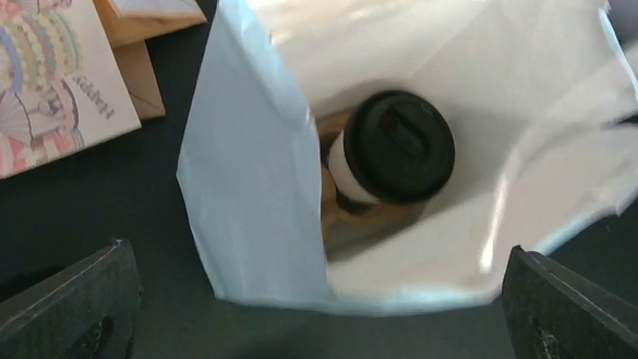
The illustrated gift bag at pixel (35,45): still ahead of the fingertips after they advance 380 mm in the direction they face? -> no
For alignment with the white paper bag at pixel (248,188), would you move the gripper left or right? -> Left for the white paper bag at pixel (248,188).
Whether the illustrated gift bag at pixel (35,45) is to the gripper's right. -> no
